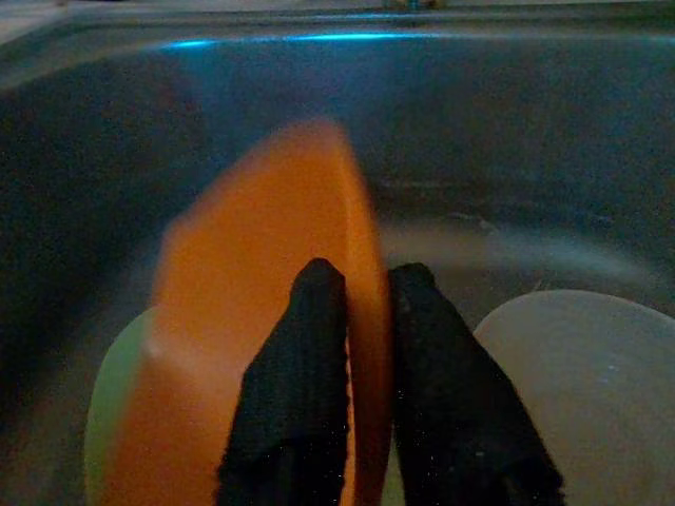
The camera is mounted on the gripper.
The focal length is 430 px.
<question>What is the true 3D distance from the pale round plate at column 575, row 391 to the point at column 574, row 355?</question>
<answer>About 2 centimetres apart.</answer>
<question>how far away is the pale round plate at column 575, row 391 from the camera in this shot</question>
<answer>About 24 centimetres from the camera.</answer>
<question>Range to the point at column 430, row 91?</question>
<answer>Roughly 28 centimetres from the viewpoint.</answer>
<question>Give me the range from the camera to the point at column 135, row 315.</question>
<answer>Looks like 30 centimetres.</answer>
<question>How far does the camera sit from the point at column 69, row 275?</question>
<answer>Close to 29 centimetres.</answer>
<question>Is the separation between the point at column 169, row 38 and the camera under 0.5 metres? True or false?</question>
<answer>true</answer>
